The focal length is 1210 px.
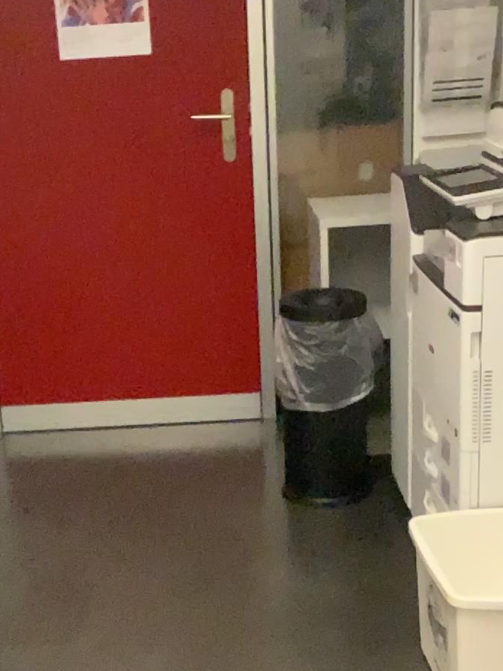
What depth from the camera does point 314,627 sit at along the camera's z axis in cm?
282

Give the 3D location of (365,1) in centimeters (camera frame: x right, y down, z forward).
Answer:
(37, -109, 405)

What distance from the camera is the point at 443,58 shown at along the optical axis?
388cm

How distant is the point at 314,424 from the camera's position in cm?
355

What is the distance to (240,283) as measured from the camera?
163 inches

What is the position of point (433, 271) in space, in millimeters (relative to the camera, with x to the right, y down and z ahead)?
(404, -140, 2738)

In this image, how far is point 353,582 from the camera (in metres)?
3.04

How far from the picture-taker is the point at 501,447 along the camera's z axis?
2.74 metres

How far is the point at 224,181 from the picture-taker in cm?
405

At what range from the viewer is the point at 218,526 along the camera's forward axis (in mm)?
3409

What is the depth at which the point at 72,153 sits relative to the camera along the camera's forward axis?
158 inches

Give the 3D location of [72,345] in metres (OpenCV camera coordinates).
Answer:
(-0.63, 0.04, 4.21)

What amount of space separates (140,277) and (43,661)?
1.72m
